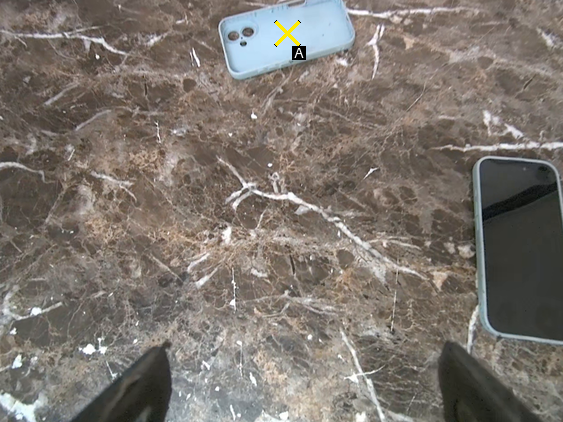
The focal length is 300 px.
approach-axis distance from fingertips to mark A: 13.1 inches.
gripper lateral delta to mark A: 0.6 inches to the left.
